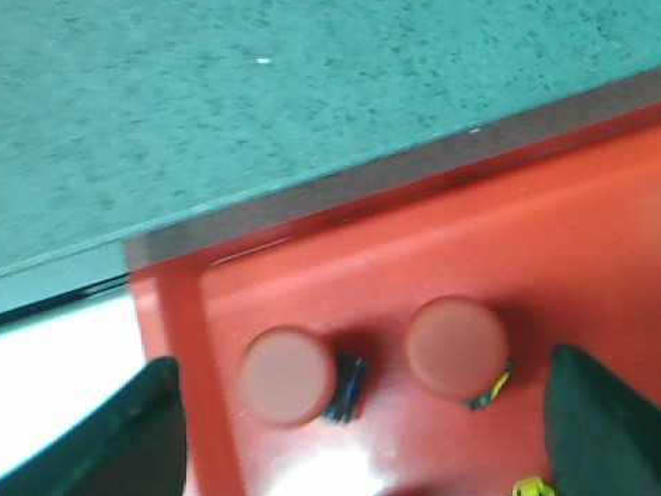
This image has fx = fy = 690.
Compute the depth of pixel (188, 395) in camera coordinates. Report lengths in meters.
Roughly 0.317 meters.
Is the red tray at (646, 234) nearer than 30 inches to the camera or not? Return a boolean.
True
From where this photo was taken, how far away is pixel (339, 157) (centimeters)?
25.2 centimeters, roughly.
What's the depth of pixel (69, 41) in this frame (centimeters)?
28.5 centimeters from the camera.
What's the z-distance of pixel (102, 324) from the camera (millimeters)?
I'd say 360 millimeters.
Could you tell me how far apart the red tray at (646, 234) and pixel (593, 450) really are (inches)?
Approximately 9.7 inches.
